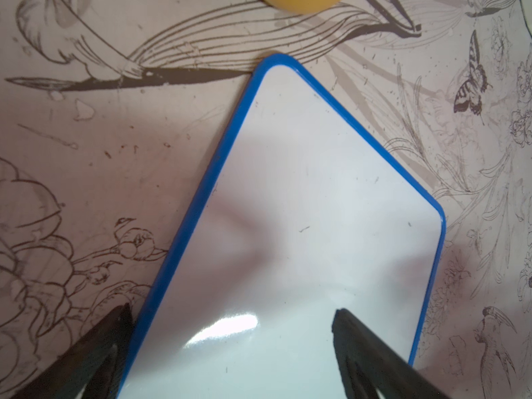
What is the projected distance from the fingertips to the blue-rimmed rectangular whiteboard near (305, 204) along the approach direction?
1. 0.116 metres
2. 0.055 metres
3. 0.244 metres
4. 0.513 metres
2

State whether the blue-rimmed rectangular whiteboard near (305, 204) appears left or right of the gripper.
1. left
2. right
2

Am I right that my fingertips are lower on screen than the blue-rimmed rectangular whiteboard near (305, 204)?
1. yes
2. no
1

